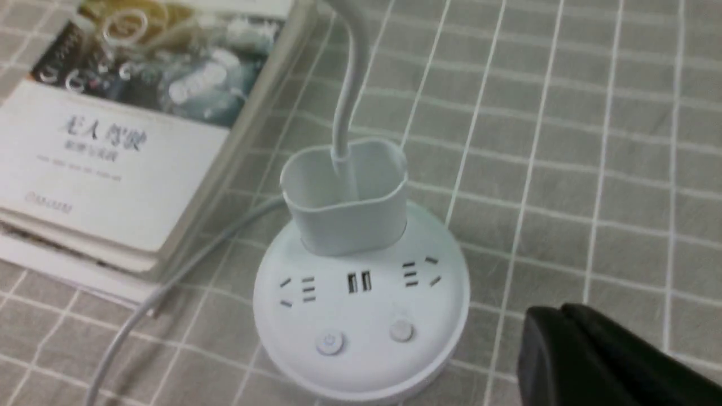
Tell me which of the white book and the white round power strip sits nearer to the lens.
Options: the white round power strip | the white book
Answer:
the white round power strip
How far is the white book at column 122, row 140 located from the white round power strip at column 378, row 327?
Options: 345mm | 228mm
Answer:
228mm
